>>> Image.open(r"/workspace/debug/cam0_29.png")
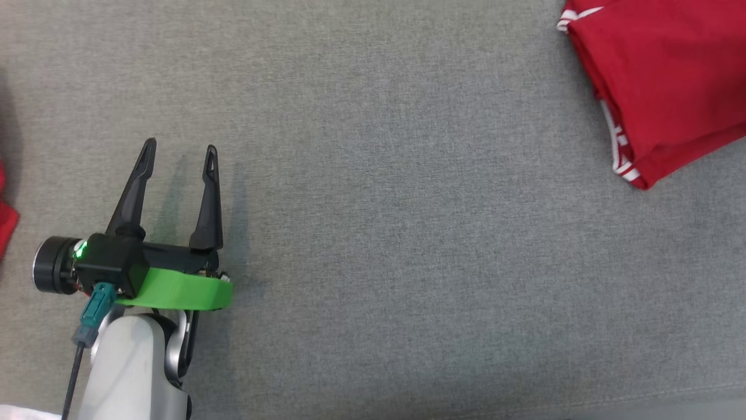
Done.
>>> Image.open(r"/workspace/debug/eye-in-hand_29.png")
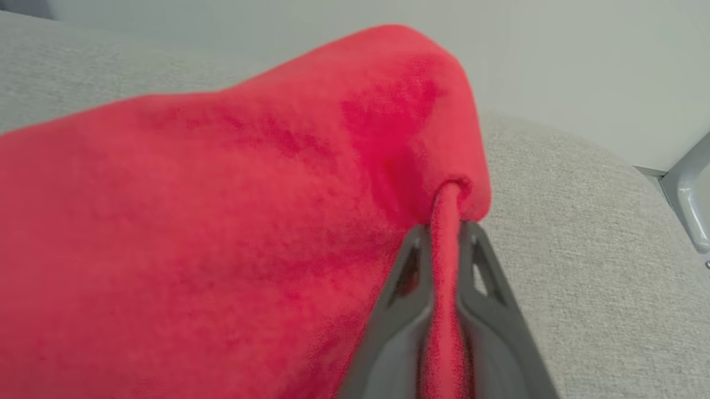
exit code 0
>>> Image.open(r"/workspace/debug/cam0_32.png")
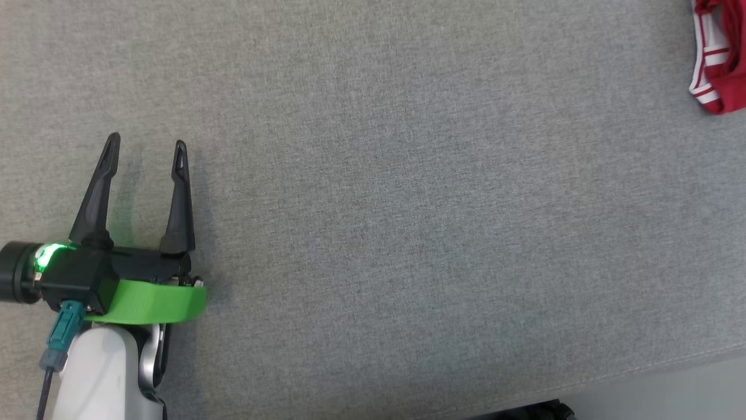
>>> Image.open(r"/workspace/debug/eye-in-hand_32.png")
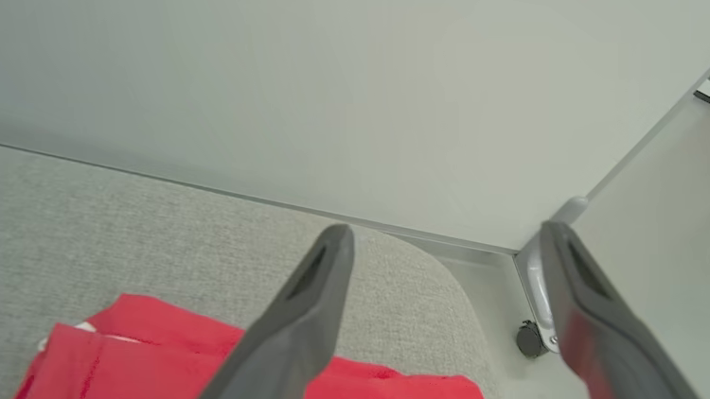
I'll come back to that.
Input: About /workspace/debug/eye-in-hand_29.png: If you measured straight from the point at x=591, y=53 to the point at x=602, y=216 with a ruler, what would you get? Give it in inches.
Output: 14.7 inches
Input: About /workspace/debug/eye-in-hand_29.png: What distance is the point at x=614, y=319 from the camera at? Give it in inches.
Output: 7.9 inches
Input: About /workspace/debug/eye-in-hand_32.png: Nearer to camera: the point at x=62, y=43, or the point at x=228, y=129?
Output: the point at x=62, y=43
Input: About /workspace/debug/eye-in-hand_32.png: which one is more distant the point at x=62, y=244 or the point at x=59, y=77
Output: the point at x=59, y=77
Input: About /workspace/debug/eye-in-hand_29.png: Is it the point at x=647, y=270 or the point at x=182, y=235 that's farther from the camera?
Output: the point at x=647, y=270
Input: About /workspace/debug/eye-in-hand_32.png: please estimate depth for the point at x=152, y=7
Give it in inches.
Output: 20.1 inches
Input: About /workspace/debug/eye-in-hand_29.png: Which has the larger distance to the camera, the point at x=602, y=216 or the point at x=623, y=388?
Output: the point at x=602, y=216
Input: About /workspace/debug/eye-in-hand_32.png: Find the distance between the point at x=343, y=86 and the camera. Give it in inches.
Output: 23.0 inches
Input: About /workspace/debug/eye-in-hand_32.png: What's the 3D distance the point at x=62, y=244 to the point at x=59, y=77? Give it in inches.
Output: 16.1 inches
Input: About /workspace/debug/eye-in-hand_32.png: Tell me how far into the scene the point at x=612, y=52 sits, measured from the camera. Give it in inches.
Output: 21.9 inches
